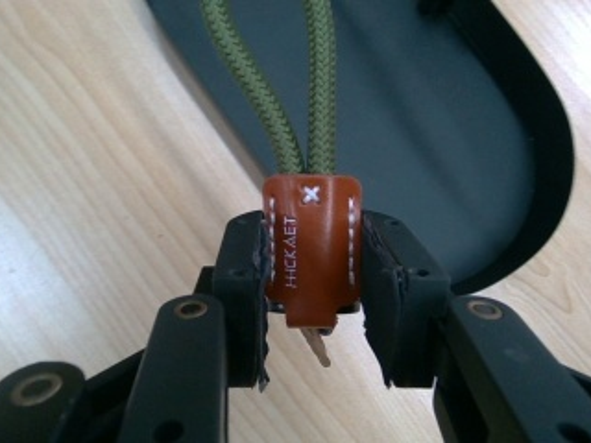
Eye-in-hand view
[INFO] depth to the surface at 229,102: 23.6 cm
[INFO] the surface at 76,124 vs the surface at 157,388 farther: the surface at 76,124
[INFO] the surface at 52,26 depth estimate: 23.1 cm
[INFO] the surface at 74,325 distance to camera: 22.1 cm
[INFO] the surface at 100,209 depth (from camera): 22.6 cm
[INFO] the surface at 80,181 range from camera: 22.7 cm
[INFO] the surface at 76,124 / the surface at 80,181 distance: 3.4 cm
